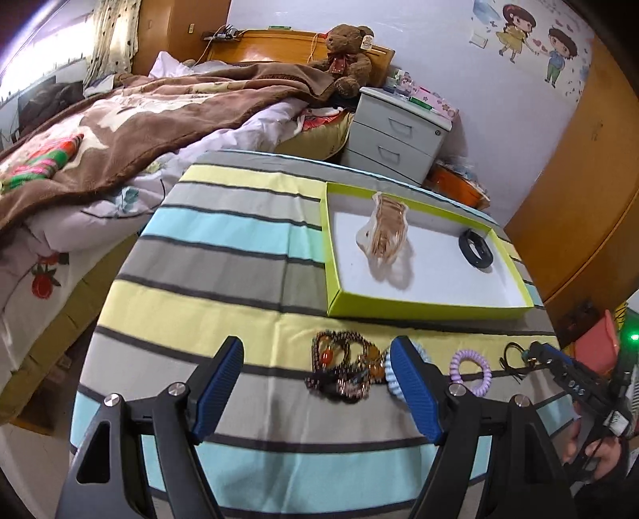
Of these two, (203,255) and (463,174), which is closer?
(203,255)

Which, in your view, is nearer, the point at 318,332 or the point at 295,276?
the point at 318,332

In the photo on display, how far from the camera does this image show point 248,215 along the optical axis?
0.245m

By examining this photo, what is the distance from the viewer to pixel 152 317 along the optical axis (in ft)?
0.510

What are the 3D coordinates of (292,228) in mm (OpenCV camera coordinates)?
(-24, -47, 247)

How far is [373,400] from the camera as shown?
0.158 metres

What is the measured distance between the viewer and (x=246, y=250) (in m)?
0.216

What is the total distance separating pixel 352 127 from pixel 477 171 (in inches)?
31.37

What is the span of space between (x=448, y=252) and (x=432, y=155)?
0.777 m

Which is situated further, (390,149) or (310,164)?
(390,149)

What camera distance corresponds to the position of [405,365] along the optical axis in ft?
0.308

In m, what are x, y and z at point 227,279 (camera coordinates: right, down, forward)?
(-0.072, 0.004, 0.193)

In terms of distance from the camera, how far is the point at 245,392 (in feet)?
0.469

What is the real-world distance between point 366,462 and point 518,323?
0.894 ft

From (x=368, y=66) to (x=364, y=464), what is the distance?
1.301 meters

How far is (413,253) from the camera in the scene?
265 millimetres

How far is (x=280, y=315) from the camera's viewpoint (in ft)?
0.605

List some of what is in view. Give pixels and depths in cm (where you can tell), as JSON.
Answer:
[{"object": "brown bead bracelet", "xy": [344, 369]}, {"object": "striped cloth", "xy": [224, 256], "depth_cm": 20.7}, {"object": "green-rimmed white tray", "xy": [423, 308], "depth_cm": 18.7}, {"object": "purple coil tie", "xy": [470, 369]}, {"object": "black band", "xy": [475, 250]}, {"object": "brown blanket", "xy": [132, 120], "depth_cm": 43.2}]
